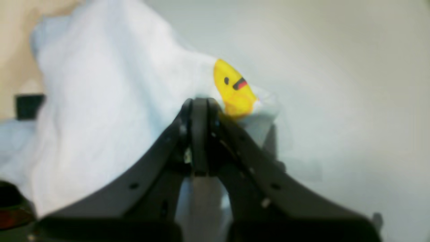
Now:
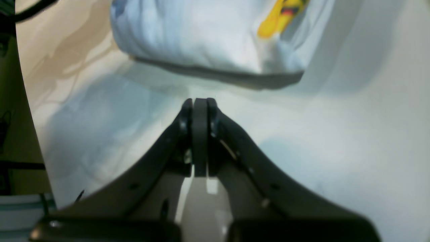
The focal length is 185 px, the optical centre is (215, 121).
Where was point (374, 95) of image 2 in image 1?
[339, 198]
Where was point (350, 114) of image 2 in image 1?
hidden
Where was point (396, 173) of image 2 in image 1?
out of view
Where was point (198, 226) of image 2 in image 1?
out of view
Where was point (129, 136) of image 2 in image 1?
hidden
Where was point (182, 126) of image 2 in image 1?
on the gripper
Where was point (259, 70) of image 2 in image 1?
hidden
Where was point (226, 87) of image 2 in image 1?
hidden
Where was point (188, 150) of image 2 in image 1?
on the gripper
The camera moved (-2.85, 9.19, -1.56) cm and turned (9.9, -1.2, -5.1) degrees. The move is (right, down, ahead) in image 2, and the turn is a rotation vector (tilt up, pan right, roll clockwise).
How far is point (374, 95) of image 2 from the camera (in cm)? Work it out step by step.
In image 1: (339, 198)
Lens distortion: small
Corrected for the turn = (339, 198) rotated by (-9.9, 1.2, 5.1) degrees = (348, 253)
Shift in y = 253 − 95 = 158 px
Pixels from centre = 253 − 121 = 132 px
Depth = (focal length × move down − pixels from centre × move ahead) / shift = (185 × 9.19 − 132 × (-1.56)) / 158 = (1700.15 − (-205.92)) / 158 = 1906.07 / 158 = 12.1 cm
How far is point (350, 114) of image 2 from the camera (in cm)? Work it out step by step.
In image 1: hidden, so can't triangulate
Estimated depth ≈ 12.3 cm
